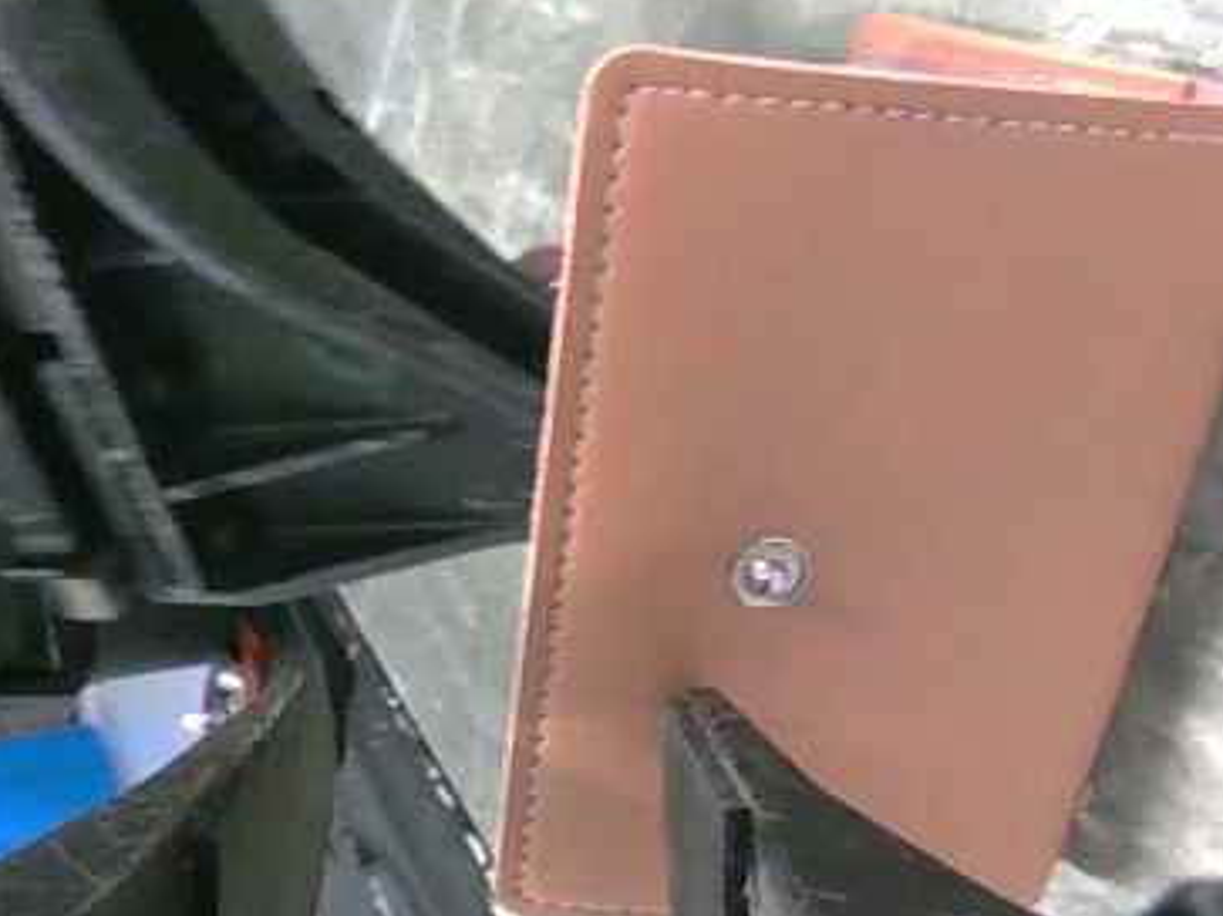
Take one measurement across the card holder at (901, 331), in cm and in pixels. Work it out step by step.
Real span: about 7.4 cm
Edge pixels: (544, 447), (1173, 523)
Span in the image = sqrt((1173 - 544)^2 + (523 - 447)^2) = 634 px
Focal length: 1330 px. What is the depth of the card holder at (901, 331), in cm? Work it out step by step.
Distance = focal length * real span / span in the image = 1330 * 7.4 / 634 = 15.5 cm
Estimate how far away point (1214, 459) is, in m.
0.160
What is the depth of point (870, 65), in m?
0.201
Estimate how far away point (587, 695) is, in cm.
15.8
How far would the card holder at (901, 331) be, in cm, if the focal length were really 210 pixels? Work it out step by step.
Distance = focal length * real span / span in the image = 210 * 7.4 / 634 = 2.5 cm
